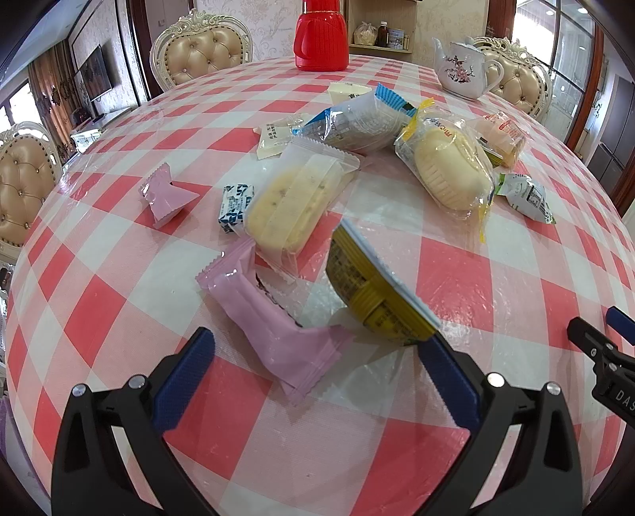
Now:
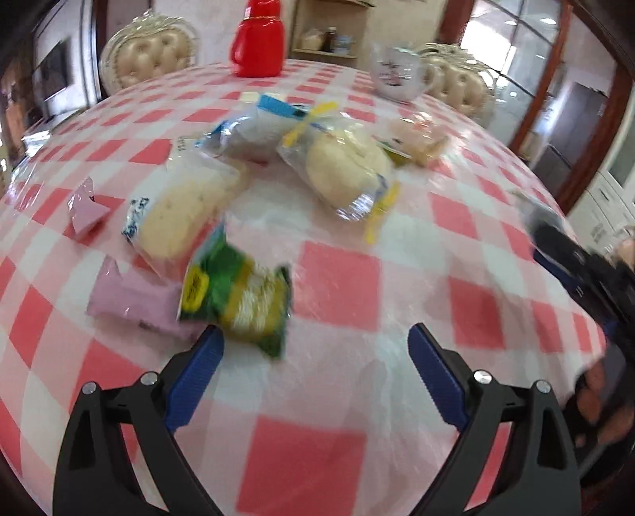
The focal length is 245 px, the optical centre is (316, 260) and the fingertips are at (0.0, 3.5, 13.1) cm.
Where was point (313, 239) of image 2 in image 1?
[429, 237]
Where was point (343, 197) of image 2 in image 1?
[458, 195]
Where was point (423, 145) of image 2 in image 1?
[508, 146]
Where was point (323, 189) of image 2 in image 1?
[436, 186]
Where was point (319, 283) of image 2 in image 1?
[441, 282]
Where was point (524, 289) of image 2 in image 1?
[598, 296]
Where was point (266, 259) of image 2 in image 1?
[388, 256]
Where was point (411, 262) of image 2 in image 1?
[513, 264]
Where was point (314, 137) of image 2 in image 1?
[425, 133]
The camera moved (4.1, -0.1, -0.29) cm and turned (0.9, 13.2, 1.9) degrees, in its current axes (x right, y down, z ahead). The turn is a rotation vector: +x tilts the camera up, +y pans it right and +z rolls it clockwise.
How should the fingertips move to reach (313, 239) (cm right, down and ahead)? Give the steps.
Same point in image 1: (429, 237)
Lens distortion: too large to triangulate
Depth: about 16.8 cm
Right of the camera = (x - centre x) * depth / focal length = (313 - 316) * 16.8 / 245 = -0.2 cm
Down from the camera = (y - centre y) * depth / focal length = (239 - 260) * 16.8 / 245 = -1.4 cm
From the fingertips = (right, down, depth) - fingertips = (-0.2, -1.4, 16.8) - (0.0, 3.5, 13.1) = (-0.2, -4.9, 3.7) cm
Between the fingers? no
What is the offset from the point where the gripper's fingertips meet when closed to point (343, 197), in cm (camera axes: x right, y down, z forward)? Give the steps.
Same point in image 1: (458, 195)
Lens distortion: too large to triangulate
Depth: about 16.2 cm
Right of the camera = (x - centre x) * depth / focal length = (343 - 316) * 16.2 / 245 = 1.8 cm
Down from the camera = (y - centre y) * depth / focal length = (197 - 260) * 16.2 / 245 = -4.2 cm
From the fingertips = (right, down, depth) - fingertips = (1.8, -4.2, 16.2) - (0.0, 3.5, 13.1) = (1.8, -7.7, 3.1) cm
Between the fingers? no
